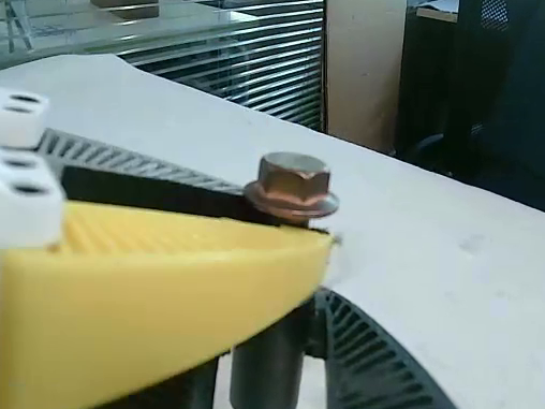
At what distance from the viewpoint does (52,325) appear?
0.07 m

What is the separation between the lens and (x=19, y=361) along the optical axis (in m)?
0.07

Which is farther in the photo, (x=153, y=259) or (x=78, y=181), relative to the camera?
(x=78, y=181)

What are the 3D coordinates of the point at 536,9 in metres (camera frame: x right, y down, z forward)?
(0.302, -0.223, 0.547)

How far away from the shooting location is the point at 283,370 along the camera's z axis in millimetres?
128

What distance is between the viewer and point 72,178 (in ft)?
0.34

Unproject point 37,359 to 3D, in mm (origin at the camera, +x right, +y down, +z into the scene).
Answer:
(-33, 22, 69)

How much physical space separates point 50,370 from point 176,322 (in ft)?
0.06

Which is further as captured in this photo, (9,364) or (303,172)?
(303,172)

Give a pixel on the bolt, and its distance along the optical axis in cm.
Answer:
(293,185), 11.0 cm

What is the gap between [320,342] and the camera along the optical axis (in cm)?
12.6

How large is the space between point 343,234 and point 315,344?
10.76 inches

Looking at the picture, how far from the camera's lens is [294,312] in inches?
4.80

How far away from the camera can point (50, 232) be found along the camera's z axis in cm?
7.2

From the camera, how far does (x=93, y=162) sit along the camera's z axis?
10.9 centimetres

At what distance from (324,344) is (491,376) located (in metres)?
0.20

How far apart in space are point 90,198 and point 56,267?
0.04m

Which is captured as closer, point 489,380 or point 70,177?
point 70,177
